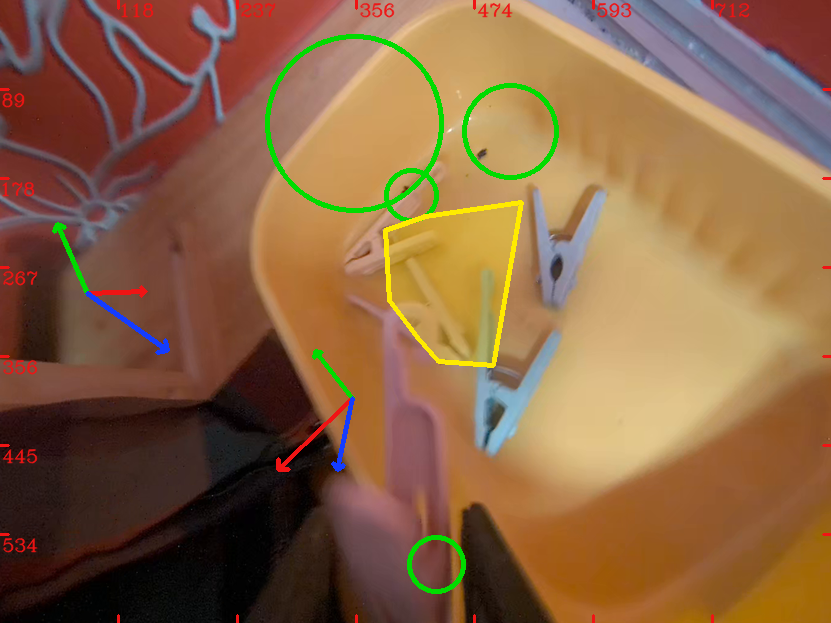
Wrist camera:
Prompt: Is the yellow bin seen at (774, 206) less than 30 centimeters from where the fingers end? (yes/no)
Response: yes

